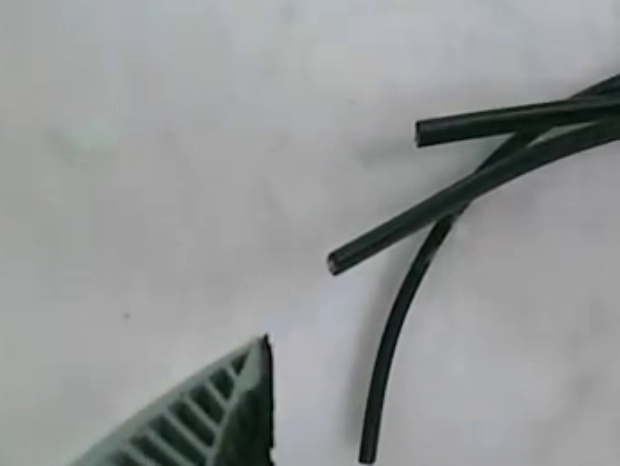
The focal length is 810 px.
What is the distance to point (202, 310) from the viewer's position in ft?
0.541

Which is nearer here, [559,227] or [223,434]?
[223,434]

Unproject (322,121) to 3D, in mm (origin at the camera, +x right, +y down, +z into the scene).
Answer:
(3, -22, 163)

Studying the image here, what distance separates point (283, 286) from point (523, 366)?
50 mm

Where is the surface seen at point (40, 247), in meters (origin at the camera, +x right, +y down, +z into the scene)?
(-0.055, 0.003, 0.167)

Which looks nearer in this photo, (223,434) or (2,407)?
(223,434)

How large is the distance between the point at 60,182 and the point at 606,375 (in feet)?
0.381

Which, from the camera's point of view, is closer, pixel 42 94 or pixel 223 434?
pixel 223 434

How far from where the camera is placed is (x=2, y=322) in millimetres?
167

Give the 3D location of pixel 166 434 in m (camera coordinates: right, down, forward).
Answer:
(-0.018, 0.025, 0.100)

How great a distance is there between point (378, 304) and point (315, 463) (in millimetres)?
34

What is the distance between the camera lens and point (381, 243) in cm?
15.5

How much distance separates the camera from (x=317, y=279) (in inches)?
6.43

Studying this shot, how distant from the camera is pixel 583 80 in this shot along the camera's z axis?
6.27 inches

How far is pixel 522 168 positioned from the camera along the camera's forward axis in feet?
0.498

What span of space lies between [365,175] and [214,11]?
45 mm

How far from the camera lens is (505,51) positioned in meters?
0.160

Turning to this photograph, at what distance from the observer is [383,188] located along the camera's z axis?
0.532 feet

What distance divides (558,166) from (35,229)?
0.349 feet

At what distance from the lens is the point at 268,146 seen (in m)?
0.164
